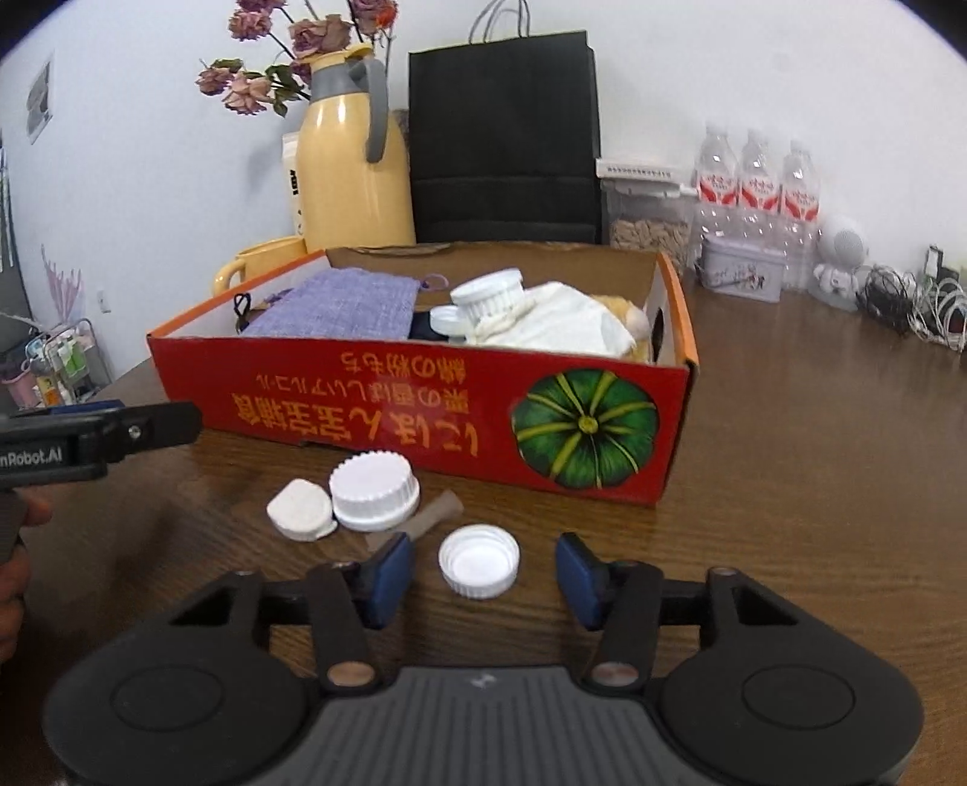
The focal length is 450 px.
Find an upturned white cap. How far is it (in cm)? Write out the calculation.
Location: (479, 561)
Edge pixels: (438, 561), (520, 561)
Apparent span = 520 - 438 = 82 px
Actual span ≈ 3.0 cm
Depth = focal length × actual span / apparent span = 450 × 3.0 / 82 = 16.5 cm
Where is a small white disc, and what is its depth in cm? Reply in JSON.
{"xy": [301, 509], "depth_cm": 18.5}
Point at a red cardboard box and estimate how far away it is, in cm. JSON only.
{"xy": [375, 393], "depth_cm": 19.9}
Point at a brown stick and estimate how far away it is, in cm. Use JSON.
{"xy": [433, 514], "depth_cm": 18.8}
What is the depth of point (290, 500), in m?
0.188
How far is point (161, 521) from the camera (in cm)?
19.6
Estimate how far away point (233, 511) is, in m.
0.202
